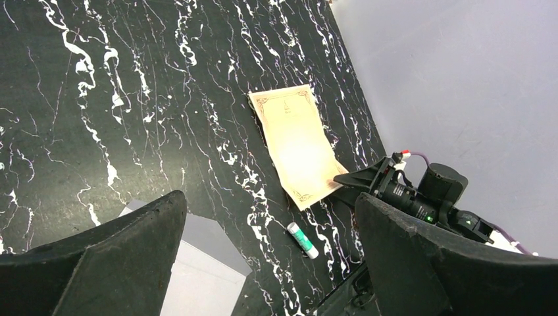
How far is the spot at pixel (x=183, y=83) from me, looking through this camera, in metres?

Close to 0.487 metres.

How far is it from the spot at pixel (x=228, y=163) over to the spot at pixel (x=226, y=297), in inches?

About 8.6 inches, straight-line.

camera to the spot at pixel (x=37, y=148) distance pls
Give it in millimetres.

I'd estimate 340 millimetres.

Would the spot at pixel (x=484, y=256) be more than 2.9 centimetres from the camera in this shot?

Yes

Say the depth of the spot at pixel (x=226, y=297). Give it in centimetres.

I'd say 43.8 centimetres.

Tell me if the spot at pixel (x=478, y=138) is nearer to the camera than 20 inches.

No

